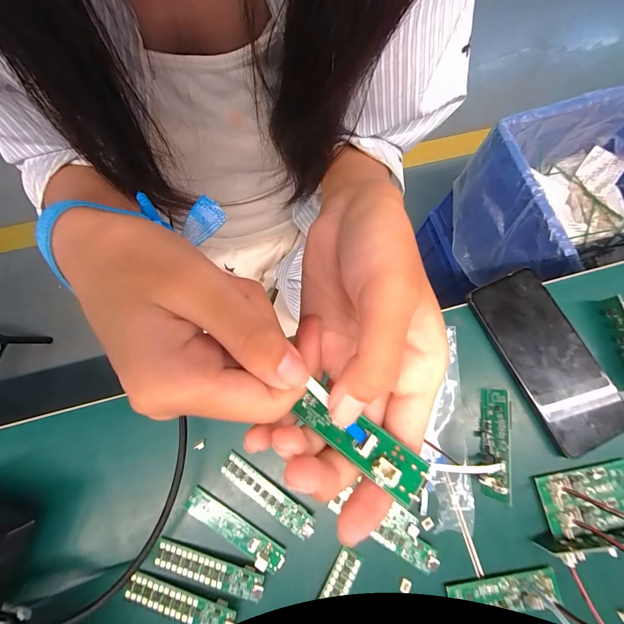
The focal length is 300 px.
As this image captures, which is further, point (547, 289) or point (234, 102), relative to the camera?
point (547, 289)

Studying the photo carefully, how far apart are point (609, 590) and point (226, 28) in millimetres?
478

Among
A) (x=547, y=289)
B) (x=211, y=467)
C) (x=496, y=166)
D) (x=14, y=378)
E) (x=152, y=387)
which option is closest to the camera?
(x=152, y=387)

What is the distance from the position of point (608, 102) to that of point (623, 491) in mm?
655

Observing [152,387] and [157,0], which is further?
[157,0]

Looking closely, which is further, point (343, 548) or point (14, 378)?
point (14, 378)

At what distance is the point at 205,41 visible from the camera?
18.9 cm

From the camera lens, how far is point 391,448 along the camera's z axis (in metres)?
0.115

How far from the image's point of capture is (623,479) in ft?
0.784

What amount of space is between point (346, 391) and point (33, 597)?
0.299 metres

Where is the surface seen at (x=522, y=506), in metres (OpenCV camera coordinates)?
(0.168, 0.155, 0.236)

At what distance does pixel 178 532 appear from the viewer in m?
0.230

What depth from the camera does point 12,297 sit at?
0.923 metres

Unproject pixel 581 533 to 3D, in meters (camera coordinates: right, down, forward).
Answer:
(0.204, 0.168, 0.225)

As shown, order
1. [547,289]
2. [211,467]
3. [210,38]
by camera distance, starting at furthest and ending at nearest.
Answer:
[547,289], [211,467], [210,38]

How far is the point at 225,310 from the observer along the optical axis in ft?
0.327

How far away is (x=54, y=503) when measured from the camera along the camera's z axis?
22.8 cm

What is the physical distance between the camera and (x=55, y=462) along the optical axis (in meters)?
0.240

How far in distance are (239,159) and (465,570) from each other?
1.249ft

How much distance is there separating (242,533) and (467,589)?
0.171 metres

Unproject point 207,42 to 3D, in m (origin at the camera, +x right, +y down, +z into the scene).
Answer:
(-0.067, -0.173, 0.190)

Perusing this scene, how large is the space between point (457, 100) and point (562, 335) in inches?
8.56

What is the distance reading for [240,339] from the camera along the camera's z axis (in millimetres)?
100
